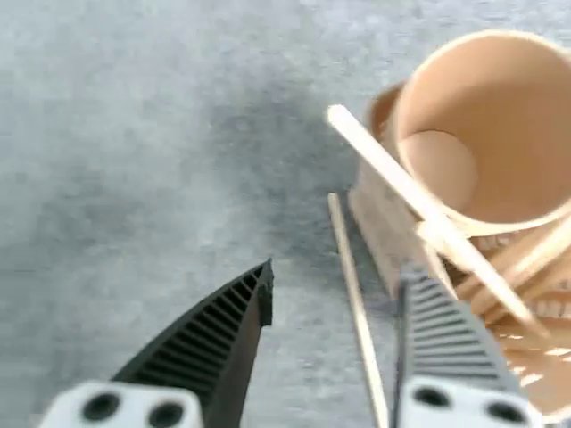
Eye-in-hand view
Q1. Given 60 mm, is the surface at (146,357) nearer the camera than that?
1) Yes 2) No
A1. 2

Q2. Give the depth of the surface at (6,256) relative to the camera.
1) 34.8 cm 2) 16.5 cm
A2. 1

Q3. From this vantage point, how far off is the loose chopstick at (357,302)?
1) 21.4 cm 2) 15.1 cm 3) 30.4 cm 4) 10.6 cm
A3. 3

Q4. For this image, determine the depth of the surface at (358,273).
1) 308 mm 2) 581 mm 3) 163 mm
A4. 1

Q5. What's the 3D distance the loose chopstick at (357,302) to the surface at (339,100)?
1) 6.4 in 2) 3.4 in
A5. 1

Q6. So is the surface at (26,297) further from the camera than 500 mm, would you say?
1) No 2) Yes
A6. 1

